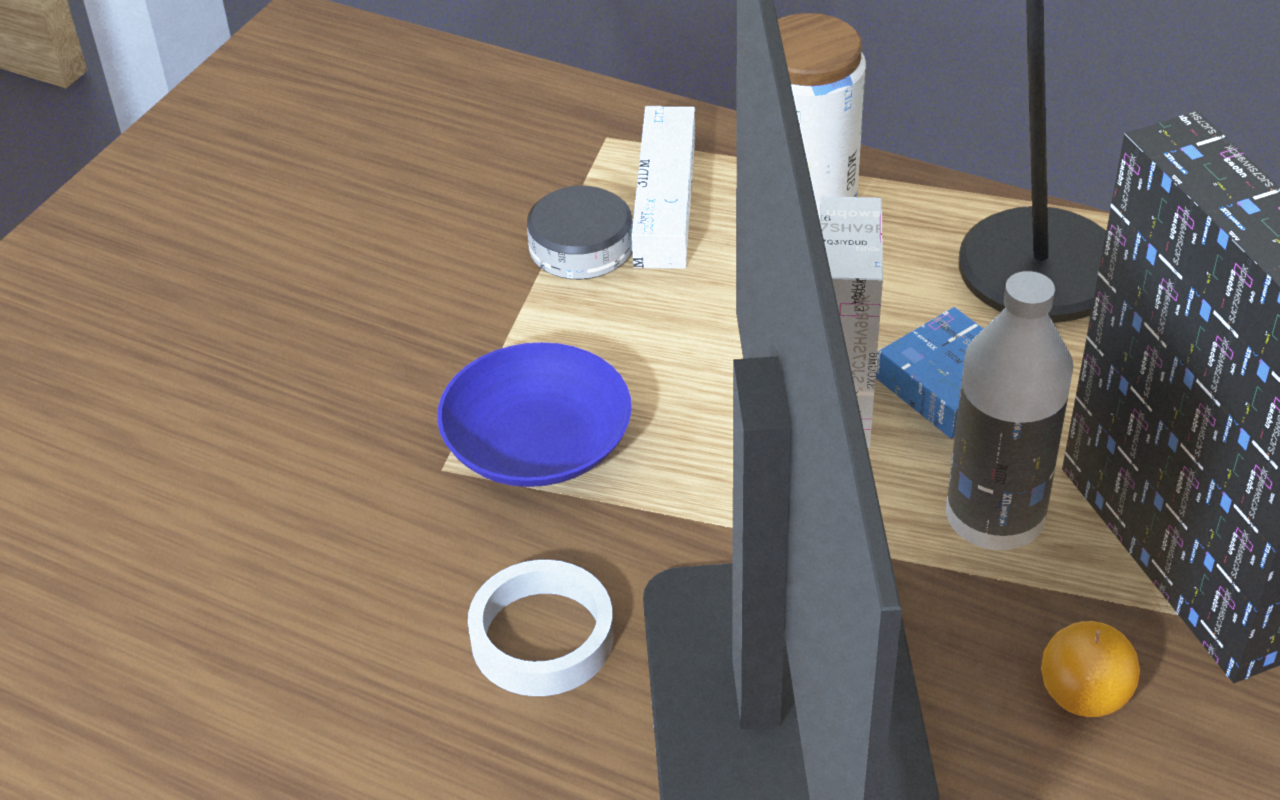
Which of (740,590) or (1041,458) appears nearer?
(740,590)

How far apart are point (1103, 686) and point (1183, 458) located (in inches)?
6.00

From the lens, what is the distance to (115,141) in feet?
5.408

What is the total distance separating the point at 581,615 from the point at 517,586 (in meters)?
0.047

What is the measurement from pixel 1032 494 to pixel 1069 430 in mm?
80

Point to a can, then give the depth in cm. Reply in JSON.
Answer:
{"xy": [580, 232], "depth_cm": 148.3}

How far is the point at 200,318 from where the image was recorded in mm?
1479

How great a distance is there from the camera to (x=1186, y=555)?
120.3 cm

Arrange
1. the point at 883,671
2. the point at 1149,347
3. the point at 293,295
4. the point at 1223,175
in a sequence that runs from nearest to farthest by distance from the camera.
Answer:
the point at 883,671 → the point at 1223,175 → the point at 1149,347 → the point at 293,295

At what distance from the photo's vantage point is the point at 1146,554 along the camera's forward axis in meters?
1.252

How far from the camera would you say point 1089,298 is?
1.433 metres

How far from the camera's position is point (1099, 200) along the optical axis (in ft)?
8.706

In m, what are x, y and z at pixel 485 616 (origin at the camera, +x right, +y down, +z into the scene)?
(-0.103, 0.144, 1.237)

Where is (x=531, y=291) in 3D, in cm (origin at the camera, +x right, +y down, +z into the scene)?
(-8.7, -8.7, 148.8)

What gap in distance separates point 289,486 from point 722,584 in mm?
328

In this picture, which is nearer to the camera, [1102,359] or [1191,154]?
[1191,154]

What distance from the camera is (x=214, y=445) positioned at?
1.379m

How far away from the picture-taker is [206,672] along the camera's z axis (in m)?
1.231
